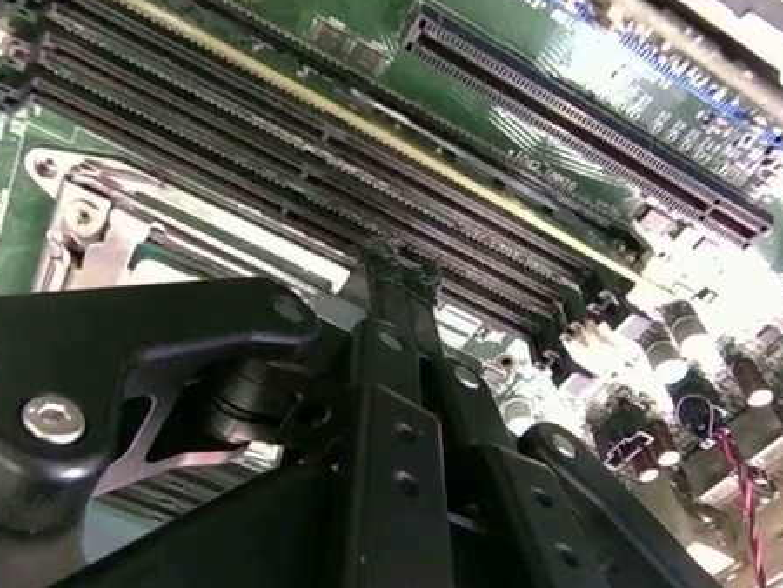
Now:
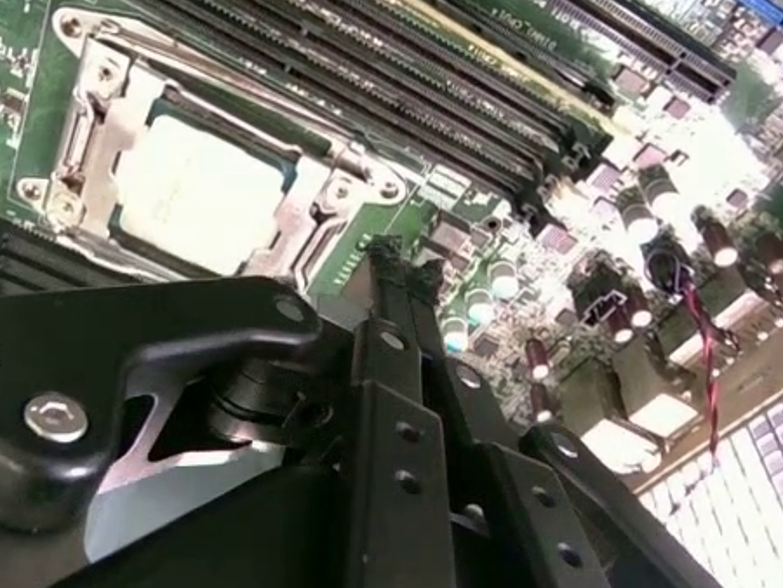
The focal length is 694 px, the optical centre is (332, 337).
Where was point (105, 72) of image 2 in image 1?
[83, 215]
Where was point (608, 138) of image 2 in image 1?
[634, 282]
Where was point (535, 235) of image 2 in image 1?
[557, 383]
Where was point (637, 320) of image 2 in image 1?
[664, 460]
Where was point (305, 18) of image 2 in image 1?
[305, 160]
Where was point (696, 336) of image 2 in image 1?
[730, 478]
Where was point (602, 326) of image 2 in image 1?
[627, 466]
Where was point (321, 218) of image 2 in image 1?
hidden
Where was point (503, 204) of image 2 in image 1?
[519, 343]
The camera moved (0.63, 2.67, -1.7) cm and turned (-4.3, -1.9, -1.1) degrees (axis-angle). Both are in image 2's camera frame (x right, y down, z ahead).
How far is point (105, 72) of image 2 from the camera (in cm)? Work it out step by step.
In image 1: (83, 215)
Lens distortion: small
With the camera's turn undone = (83, 215) rotated by (4.3, 1.9, 1.1) degrees = (108, 158)
Parallax in y = 158 - 72 = 86 px
Pixels from centre = 158 - 337 = -179 px
Depth = (focal length · move down - pixels from centre · move ahead) / parallax = (694 · 2.67 - (-179) · (-1.7)) / 86 = (1852.98 - 304.3) / 86 = 1548.68 / 86 = 18.0 cm
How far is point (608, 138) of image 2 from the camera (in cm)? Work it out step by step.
In image 1: (634, 282)
Lens distortion: small
With the camera's turn undone = (634, 282) rotated by (4.3, 1.9, 1.1) degrees = (666, 234)
Parallax in y = 234 - 138 = 96 px
Pixels from centre = 234 - 337 = -103 px
Depth = (focal length · move down - pixels from centre · move ahead) / parallax = (694 · 2.67 - (-103) · (-1.7)) / 96 = (1852.98 - 175.1) / 96 = 1677.88 / 96 = 17.5 cm
